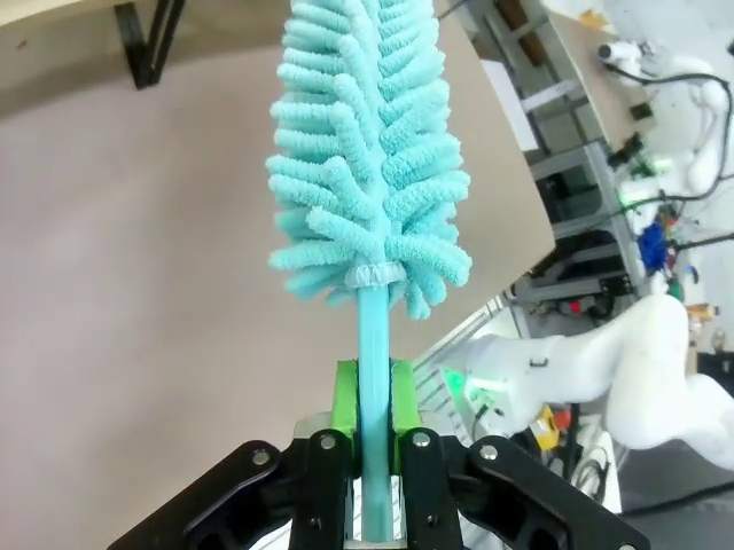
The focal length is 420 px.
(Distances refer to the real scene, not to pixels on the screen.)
**Question:** How far do you reckon point (112, 435) is from point (509, 375)? No need to be exact.
**Answer:** 604 millimeters

**Question:** Which is nearer to the camera, would you say: point (381, 203) or point (509, 375)?
**Answer:** point (381, 203)

**Question:** I want to know how far point (229, 212) is from the camera. No need to be exact.
**Answer:** 412 millimeters

